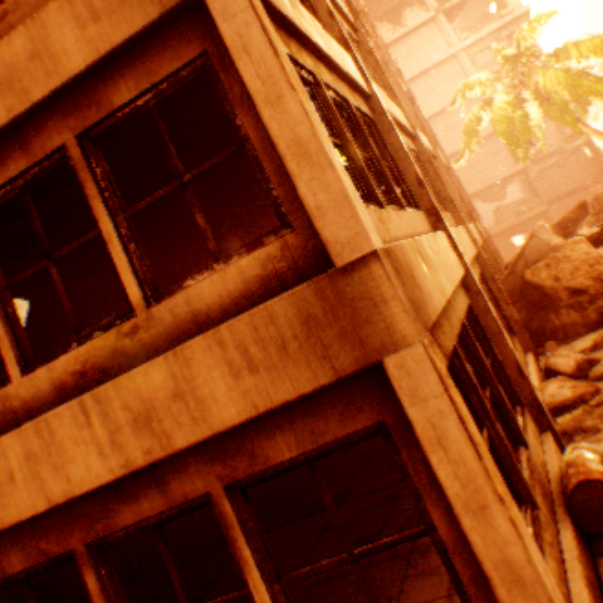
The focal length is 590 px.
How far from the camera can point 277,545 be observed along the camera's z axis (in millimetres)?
9520

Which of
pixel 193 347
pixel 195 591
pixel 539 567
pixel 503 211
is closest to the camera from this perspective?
pixel 539 567

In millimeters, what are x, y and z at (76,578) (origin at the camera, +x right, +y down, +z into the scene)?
(-4217, 5005, 12180)

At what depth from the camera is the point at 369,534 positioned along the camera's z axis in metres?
8.22

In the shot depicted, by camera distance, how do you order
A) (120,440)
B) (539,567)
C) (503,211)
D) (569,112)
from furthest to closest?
1. (503,211)
2. (569,112)
3. (120,440)
4. (539,567)

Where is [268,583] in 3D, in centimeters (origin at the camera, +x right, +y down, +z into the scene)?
(-24, 198, 472)

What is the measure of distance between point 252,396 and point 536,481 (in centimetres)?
346

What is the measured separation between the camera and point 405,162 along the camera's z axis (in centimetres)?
857

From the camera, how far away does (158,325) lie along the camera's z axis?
4.71 metres

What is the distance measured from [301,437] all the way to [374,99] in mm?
5871

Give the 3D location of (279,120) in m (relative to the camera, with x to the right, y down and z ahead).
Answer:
(-0.16, -1.31, 4.03)

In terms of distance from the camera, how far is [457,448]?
397cm

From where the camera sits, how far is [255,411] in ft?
14.4

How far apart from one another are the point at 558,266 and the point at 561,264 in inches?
4.4

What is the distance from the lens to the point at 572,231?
20230 mm

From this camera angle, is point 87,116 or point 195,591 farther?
point 195,591

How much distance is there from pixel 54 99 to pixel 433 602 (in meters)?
5.65

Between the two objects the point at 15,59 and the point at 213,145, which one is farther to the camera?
the point at 213,145

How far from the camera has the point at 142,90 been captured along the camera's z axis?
4486 millimetres

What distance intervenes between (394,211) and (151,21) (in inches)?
124

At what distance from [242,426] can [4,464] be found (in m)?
2.15

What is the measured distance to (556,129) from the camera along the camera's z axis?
3751 cm
